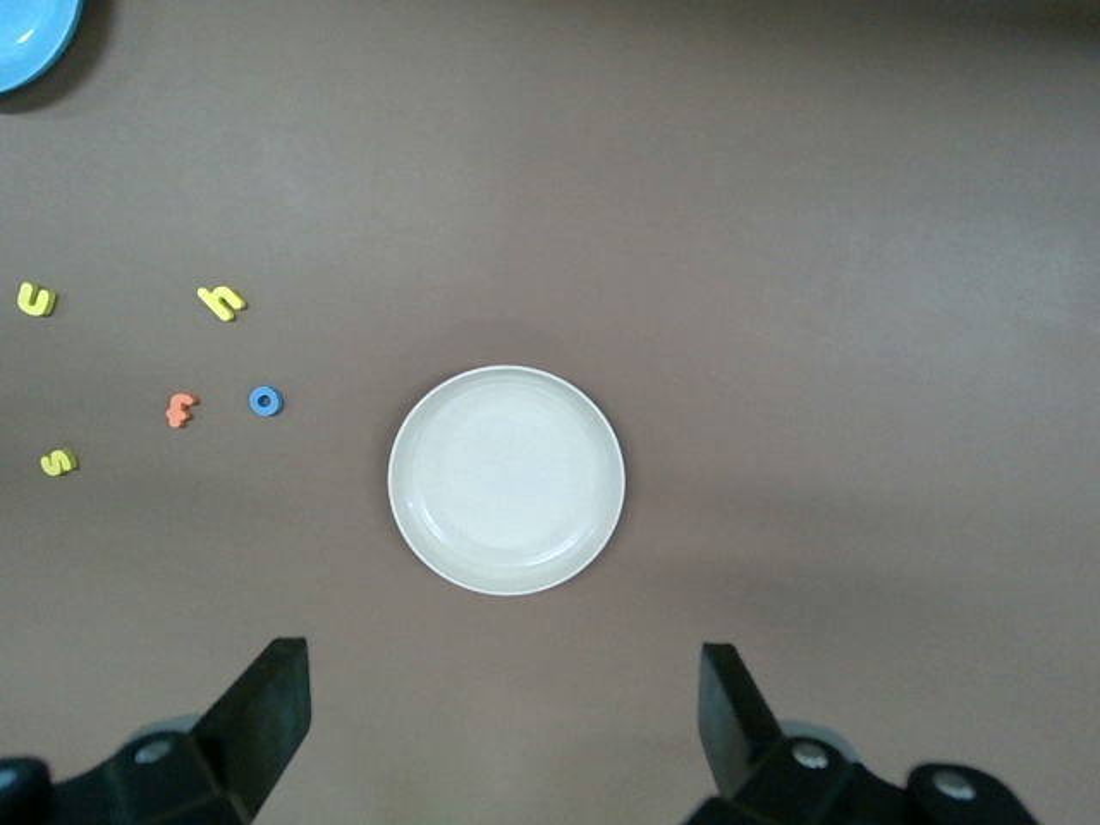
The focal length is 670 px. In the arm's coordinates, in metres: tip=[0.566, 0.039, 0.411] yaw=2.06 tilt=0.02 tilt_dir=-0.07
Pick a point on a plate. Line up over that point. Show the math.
Plate: pixel (506, 459)
Where the gripper would land: (541, 423)
Gap right in the image ≈ -0.030 m
Gap up in the image ≈ -0.031 m
Image right, in the arm's axes = (cos(yaw), sin(yaw)) = (cos(2.06), sin(2.06)) = (-0.470, 0.883)
Image up, in the arm's axes = (-sin(yaw), cos(yaw)) = (-0.883, -0.470)
Move = gap right * image right + gap up * image up = -0.030 * (-0.470, 0.883) + (-0.031) * (-0.883, -0.470) = (0.041, -0.012) m
Goal = tip + move = (0.566, 0.039) + (0.041, -0.012) = (0.607, 0.027) m
Length of the move = sqrt(0.041^2 + (-0.012)^2) = 0.043 m
Lined up to begin with (within 0.02 m)? 0.043 >= 0.02, so no
